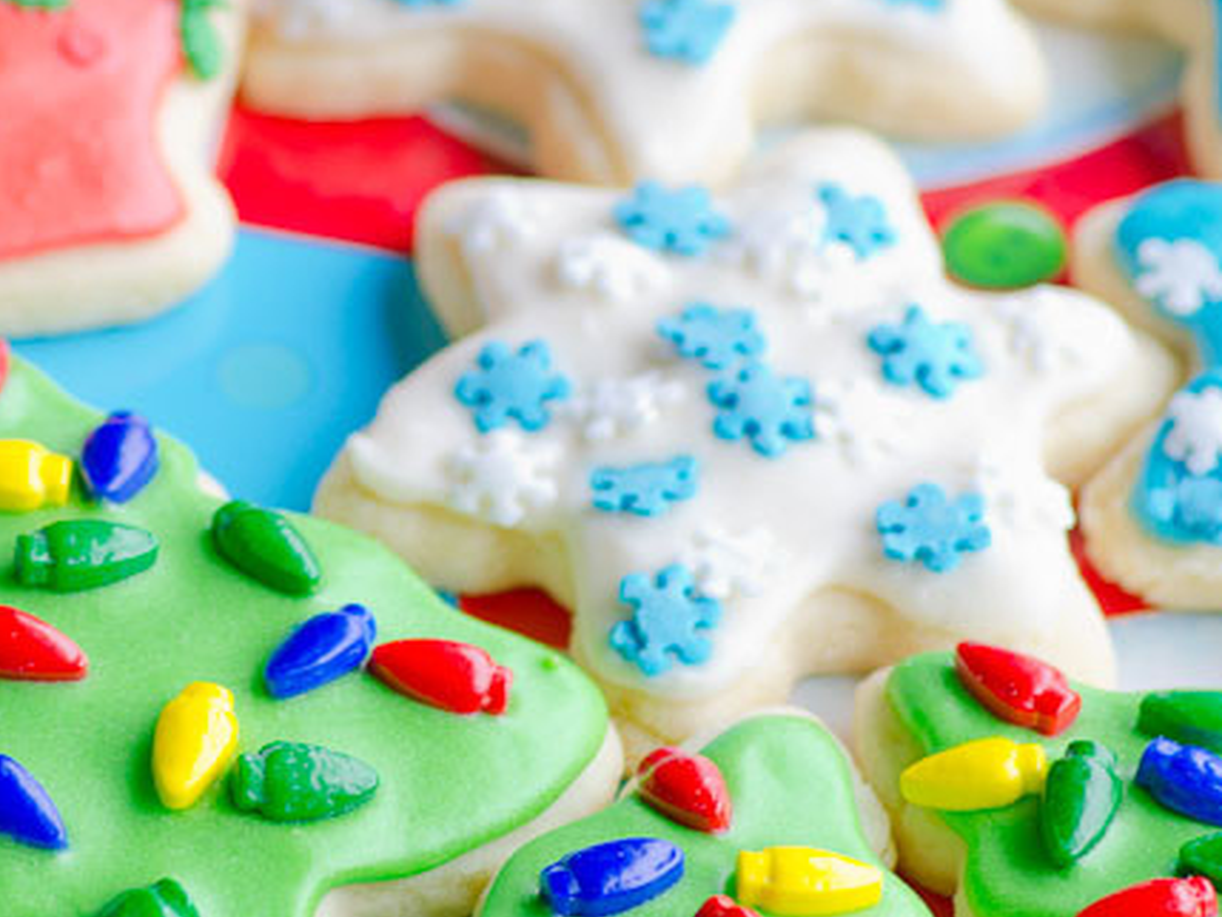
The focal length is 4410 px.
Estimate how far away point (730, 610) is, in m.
0.366
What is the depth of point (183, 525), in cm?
36.8
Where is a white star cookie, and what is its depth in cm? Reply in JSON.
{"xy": [747, 431], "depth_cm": 37.5}
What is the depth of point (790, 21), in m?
0.412
